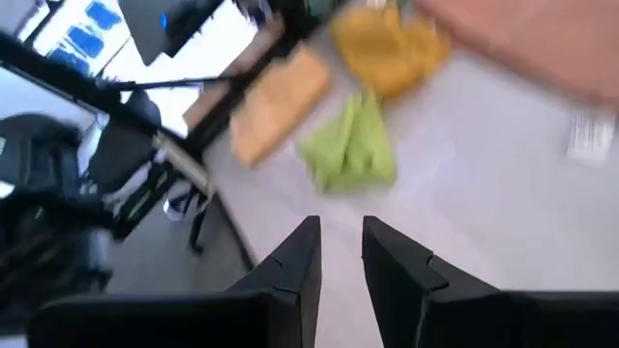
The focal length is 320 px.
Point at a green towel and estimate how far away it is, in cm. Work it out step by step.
Location: (346, 151)
Endpoints: (306, 160), (387, 135)
Apparent size = sqrt((387 - 306)^2 + (160 - 135)^2) = 85 px
Physical size: about 12.9 cm
Depth = focal length * physical size / apparent size = 320 * 12.9 / 85 = 48.6 cm
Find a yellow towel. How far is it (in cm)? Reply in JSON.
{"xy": [394, 53], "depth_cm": 49.7}
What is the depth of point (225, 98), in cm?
72.1
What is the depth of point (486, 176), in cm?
38.7
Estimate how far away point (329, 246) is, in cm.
46.2
